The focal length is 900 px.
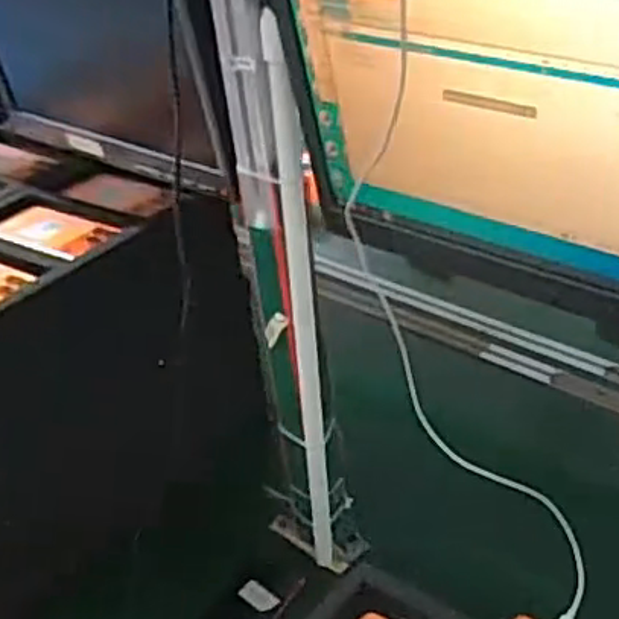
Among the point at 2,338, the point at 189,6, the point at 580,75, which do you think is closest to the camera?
the point at 580,75

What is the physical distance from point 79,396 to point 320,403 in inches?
9.36

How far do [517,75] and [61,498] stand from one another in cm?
60.6

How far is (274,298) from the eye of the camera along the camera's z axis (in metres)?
0.880

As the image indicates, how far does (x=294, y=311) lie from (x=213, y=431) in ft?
0.673

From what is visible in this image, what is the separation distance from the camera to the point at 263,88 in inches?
30.56

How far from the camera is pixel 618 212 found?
22.36 inches

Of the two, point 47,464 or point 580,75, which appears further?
point 47,464

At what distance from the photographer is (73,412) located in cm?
91.5

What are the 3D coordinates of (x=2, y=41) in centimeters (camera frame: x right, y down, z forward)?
(-31.7, -27.4, 103.3)

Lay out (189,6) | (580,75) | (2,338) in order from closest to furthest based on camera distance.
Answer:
(580,75)
(189,6)
(2,338)

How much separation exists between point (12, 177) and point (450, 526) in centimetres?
69.7

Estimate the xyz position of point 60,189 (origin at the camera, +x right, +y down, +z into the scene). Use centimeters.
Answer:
(-30.4, -14.2, 118.4)

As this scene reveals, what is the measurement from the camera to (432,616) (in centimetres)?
74.6

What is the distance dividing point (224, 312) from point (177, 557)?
0.270 metres

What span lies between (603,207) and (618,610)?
0.420 m

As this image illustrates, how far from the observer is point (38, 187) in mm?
1177

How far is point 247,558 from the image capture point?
1075mm

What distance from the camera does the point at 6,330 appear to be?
0.895 m

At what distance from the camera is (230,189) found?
0.865 metres

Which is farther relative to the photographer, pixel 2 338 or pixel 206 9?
pixel 2 338

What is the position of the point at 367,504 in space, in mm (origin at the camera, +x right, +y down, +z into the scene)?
(67, 227, 1019)
